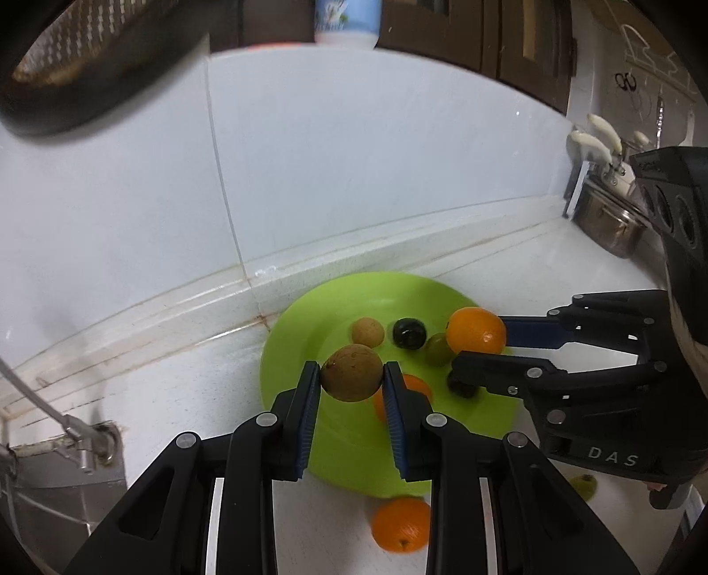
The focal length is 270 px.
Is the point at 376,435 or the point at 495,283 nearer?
the point at 376,435

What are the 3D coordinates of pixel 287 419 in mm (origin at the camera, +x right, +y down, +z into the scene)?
(-20, 38, 79)

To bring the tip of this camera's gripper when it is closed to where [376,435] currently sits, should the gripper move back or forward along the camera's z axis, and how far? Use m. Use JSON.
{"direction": "forward", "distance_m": 0.049}

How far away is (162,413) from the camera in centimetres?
18.5

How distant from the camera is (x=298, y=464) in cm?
6.5

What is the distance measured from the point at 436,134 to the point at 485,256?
19.3 cm

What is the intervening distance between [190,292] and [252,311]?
0.211ft

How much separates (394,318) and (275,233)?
13.8 centimetres

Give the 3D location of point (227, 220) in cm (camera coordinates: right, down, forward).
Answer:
(-10.1, -6.6, 20.1)

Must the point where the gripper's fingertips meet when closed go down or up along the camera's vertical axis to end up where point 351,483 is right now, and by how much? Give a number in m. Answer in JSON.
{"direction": "down", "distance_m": 0.082}

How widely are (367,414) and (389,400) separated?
107 mm

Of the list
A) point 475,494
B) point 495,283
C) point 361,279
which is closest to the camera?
point 475,494

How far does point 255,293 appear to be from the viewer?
246mm

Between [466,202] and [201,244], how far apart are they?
32.4cm

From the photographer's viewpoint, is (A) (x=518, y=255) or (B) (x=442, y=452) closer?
(B) (x=442, y=452)

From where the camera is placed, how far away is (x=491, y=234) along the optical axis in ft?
1.253

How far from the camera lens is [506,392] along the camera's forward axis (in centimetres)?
10.3

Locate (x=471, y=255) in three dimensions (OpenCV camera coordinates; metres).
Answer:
(0.172, -0.063, 0.355)

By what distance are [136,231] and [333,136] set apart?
0.178 meters

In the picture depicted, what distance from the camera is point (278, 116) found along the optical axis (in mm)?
165

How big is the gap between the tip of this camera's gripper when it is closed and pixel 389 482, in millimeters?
88

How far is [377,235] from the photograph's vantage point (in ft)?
0.951

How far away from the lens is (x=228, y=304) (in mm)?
238

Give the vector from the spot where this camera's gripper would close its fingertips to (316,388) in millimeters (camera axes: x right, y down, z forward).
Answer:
(-13, 0, -28)

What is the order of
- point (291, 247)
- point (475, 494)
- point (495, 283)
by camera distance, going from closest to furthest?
1. point (475, 494)
2. point (291, 247)
3. point (495, 283)

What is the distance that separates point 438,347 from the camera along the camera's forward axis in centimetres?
21.4

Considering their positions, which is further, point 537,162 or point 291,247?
point 537,162
